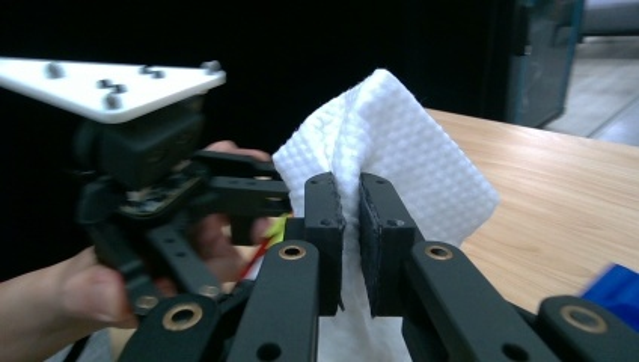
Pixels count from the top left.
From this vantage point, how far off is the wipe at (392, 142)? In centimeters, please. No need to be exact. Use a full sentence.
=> The camera is separated from the wipe at (392, 142) by 11 cm.
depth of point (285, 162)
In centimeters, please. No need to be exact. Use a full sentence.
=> The distance between the lens and point (285, 162) is 12 cm.
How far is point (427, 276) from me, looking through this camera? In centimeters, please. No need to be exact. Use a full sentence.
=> The distance from the camera to point (427, 276) is 6 cm.
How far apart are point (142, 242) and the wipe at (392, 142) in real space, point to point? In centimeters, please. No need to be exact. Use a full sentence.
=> The Euclidean distance from point (142, 242) to the wipe at (392, 142) measures 12 cm.
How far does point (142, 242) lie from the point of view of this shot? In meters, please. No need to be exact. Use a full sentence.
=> From the viewpoint of this photo, point (142, 242) is 0.15 m away.
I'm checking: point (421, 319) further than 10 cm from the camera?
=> No.
